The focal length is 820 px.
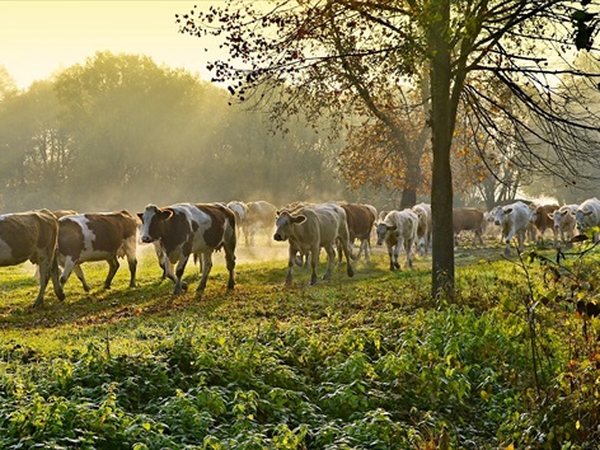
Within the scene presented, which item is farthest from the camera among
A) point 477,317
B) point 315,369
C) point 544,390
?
point 477,317

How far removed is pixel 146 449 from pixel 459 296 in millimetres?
8616

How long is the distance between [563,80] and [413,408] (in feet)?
37.2

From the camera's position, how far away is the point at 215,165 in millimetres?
75289

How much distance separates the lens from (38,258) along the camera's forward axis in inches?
812

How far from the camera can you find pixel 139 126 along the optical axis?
7196 centimetres

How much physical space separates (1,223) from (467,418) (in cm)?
1409

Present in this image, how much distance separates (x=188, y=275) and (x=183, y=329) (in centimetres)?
1487

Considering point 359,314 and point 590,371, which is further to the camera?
point 359,314

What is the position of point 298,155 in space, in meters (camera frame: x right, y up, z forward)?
(-0.17, 6.30, 74.75)

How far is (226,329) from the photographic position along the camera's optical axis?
1254 cm

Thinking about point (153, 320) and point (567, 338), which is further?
point (153, 320)

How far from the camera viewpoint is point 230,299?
1931 centimetres

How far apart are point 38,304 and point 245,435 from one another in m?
13.8

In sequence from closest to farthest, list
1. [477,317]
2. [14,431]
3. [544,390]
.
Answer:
1. [14,431]
2. [544,390]
3. [477,317]

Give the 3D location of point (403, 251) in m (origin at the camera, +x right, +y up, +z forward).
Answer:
(4.89, -1.23, 38.77)

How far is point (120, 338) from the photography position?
11929 mm

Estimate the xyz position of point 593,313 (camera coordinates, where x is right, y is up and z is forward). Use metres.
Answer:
(2.15, -0.65, 6.03)

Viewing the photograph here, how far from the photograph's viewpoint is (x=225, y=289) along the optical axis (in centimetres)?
2243

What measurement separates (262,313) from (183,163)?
61846mm

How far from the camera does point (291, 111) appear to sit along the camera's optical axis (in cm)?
1845

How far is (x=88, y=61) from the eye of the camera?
72.3 meters

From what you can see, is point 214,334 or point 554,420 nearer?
point 554,420
